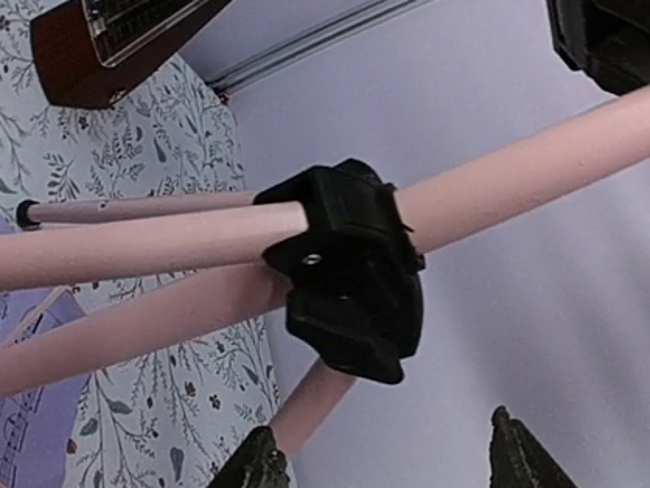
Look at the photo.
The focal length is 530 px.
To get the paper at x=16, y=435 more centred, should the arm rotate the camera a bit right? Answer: no
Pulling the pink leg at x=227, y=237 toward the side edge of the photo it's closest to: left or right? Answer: left
